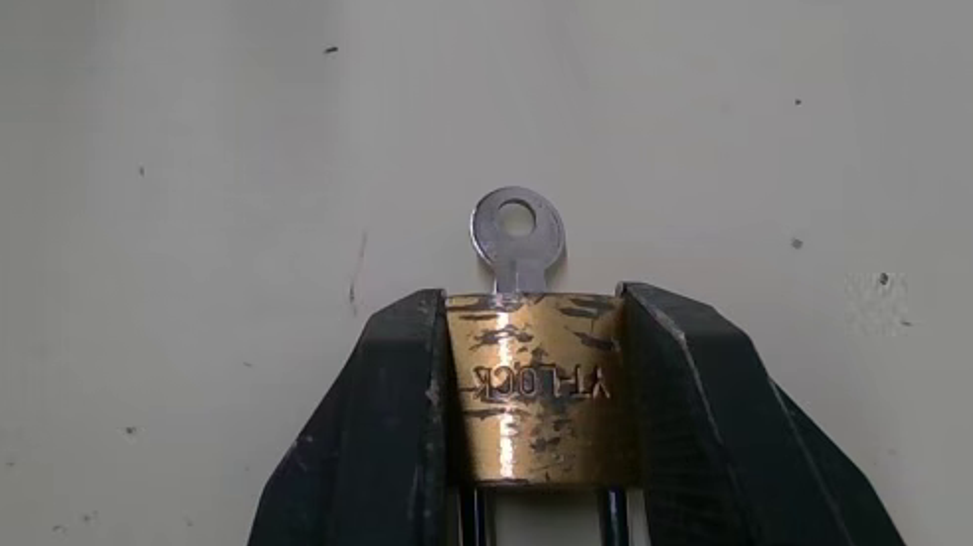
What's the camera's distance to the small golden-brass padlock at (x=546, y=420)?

9.0 centimetres

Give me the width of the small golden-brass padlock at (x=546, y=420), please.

2.0 centimetres

